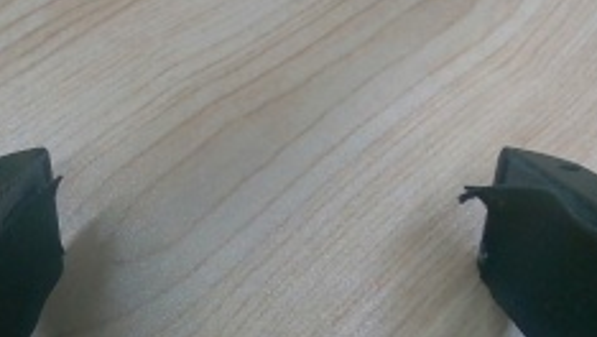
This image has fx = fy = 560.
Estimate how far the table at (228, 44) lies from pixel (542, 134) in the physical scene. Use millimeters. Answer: about 71 millimeters
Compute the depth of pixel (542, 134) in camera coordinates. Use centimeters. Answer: about 13 centimeters
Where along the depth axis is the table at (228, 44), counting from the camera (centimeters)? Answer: about 13 centimeters
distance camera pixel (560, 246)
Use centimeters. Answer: about 8 centimeters
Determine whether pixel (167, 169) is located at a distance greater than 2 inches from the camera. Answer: yes
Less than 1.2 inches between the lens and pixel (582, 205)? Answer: no
